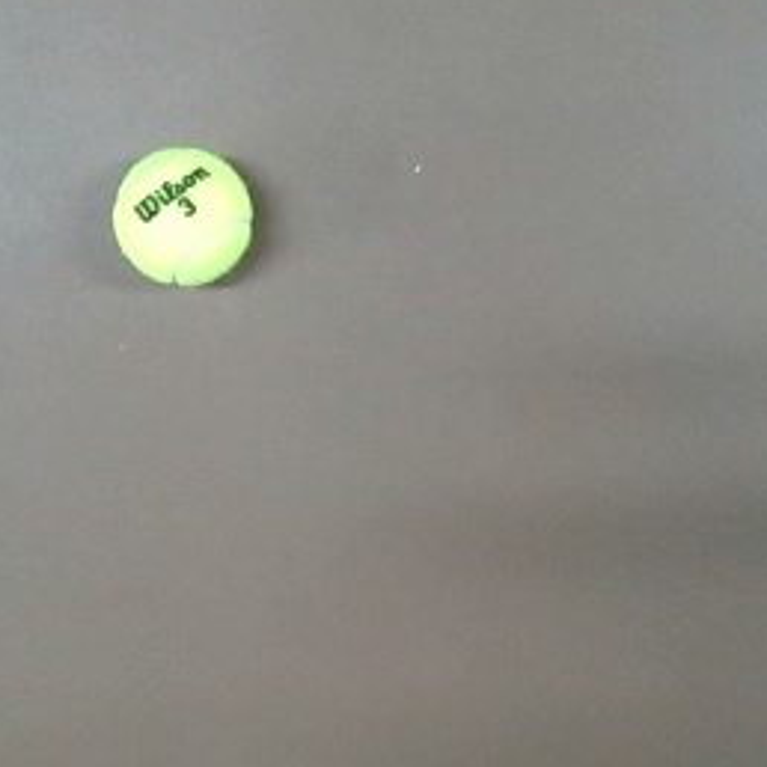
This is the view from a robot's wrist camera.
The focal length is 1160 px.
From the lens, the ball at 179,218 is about 22 inches away.
